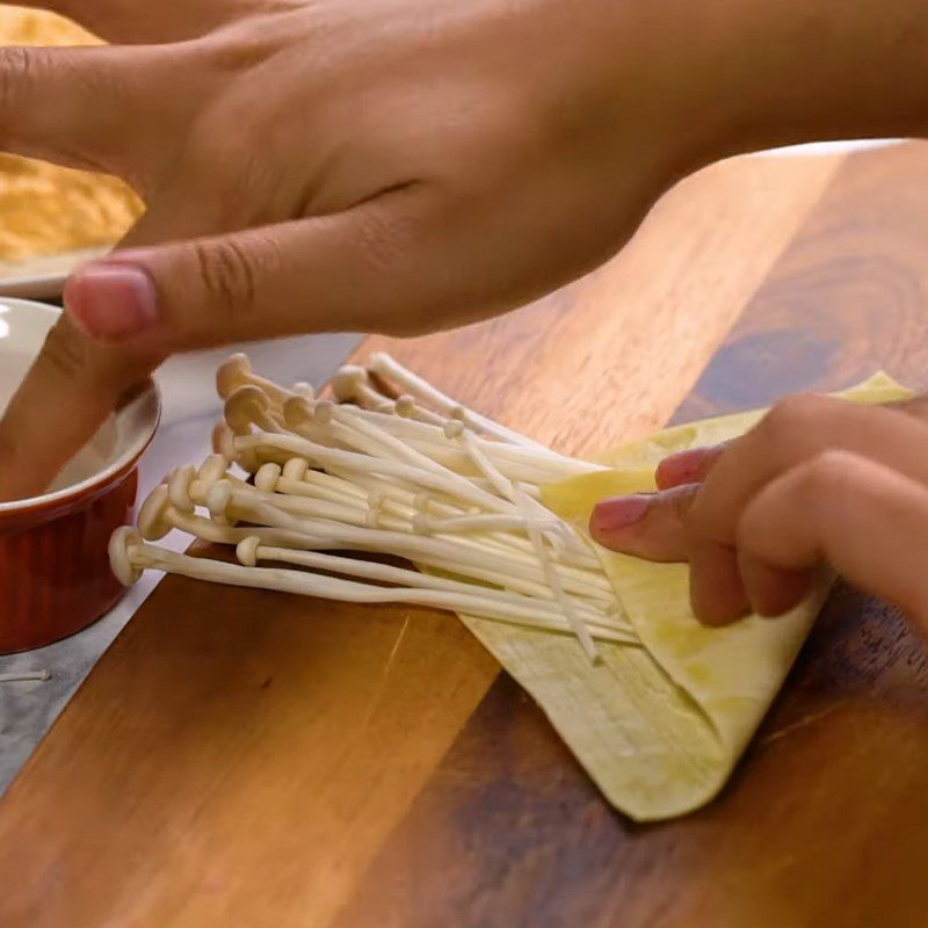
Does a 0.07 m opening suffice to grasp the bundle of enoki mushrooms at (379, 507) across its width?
yes
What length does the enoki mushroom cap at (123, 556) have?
Around 0.012 m long.
